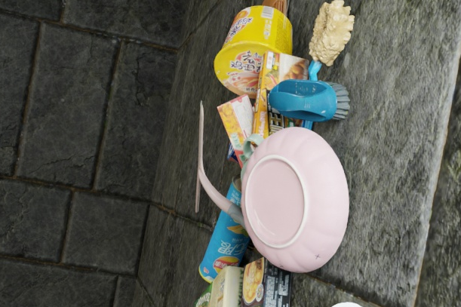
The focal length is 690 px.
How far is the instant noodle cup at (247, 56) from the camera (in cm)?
121.2
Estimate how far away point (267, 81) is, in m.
1.08
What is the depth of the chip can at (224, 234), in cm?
125.4
